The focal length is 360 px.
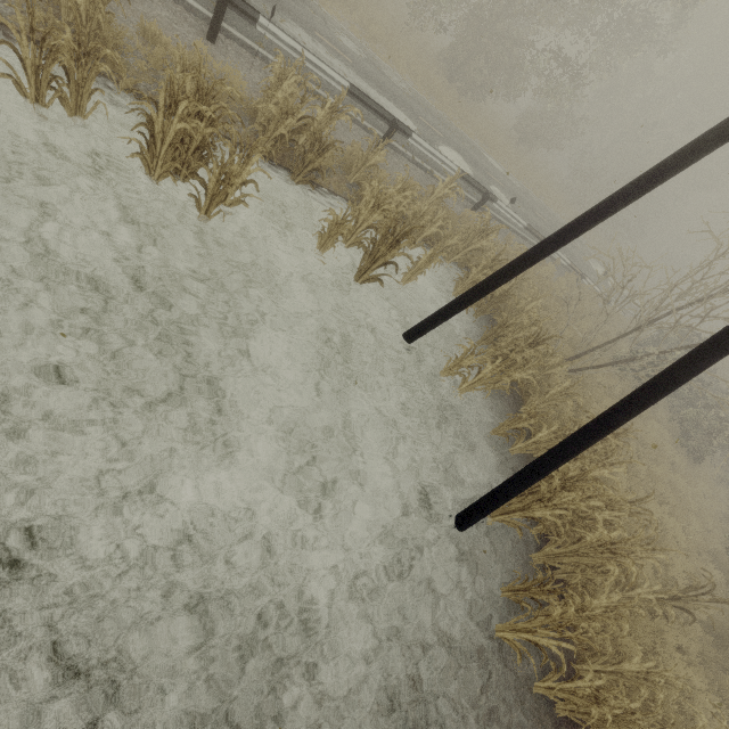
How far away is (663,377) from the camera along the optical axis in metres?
4.32

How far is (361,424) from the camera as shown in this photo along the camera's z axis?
6.16 m

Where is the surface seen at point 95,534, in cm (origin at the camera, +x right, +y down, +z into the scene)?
(-258, 163, 349)

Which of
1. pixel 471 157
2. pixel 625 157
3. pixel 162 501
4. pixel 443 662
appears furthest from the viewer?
pixel 625 157

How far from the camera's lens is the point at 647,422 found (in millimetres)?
15070

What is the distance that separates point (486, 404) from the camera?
880cm

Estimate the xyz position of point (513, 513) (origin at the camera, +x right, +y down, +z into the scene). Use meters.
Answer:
(2.68, 2.68, 6.56)

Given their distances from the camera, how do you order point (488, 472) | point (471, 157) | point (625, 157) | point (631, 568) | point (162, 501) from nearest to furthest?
point (162, 501), point (631, 568), point (488, 472), point (471, 157), point (625, 157)

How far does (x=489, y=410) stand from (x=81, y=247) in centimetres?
820

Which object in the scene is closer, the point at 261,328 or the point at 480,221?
the point at 261,328

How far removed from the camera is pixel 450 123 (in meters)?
18.8

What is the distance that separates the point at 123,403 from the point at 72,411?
0.46 meters

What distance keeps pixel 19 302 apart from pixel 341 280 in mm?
5077

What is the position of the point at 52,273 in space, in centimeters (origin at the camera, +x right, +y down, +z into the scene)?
(-374, -109, 438)

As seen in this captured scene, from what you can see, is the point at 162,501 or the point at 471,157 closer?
the point at 162,501

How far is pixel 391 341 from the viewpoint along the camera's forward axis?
25.4 ft

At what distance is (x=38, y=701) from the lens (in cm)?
283

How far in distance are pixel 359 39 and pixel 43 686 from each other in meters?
21.7

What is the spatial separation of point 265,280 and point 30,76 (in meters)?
3.85

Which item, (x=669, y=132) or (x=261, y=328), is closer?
(x=261, y=328)

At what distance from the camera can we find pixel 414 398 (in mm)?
7301

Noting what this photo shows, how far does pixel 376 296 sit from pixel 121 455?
5741 millimetres
